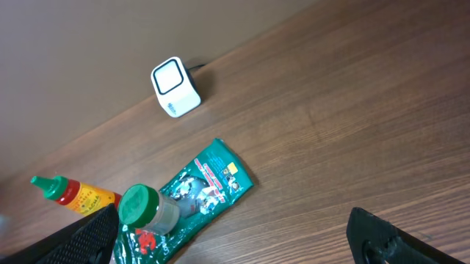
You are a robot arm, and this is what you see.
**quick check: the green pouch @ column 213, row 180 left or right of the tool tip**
left

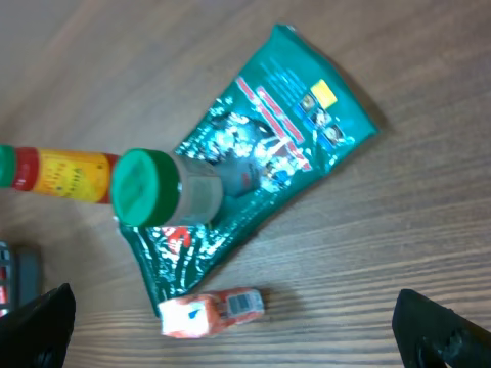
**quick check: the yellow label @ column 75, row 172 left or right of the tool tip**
left

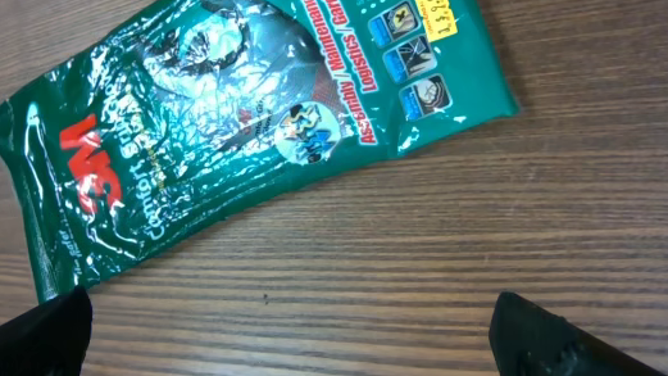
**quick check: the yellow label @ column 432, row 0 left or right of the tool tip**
right

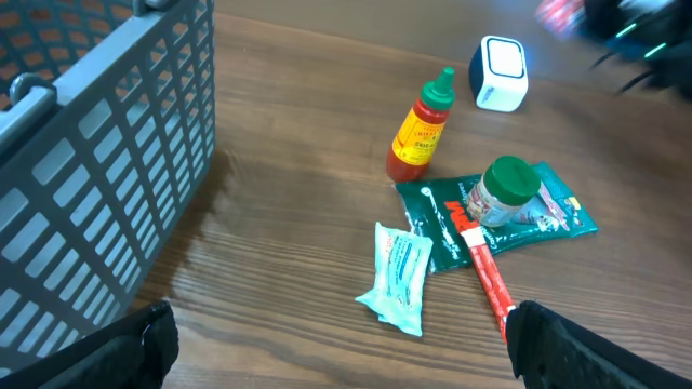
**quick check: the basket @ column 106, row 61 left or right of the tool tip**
left

